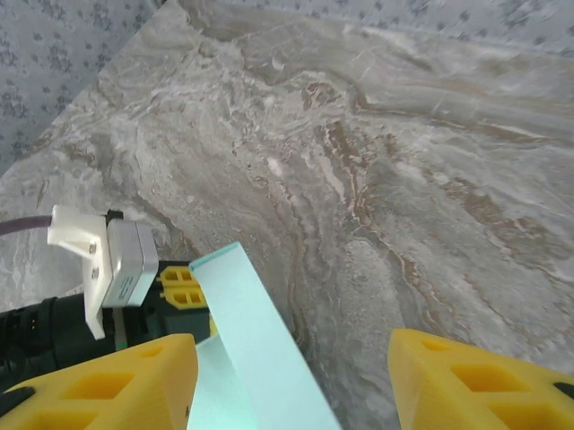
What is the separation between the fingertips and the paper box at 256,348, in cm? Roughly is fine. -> Looks like 13 centimetres.
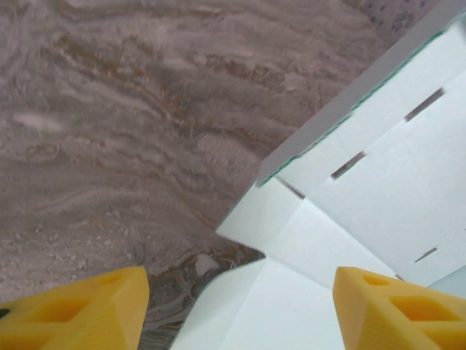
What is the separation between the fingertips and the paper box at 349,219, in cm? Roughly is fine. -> Looks like 11 centimetres.
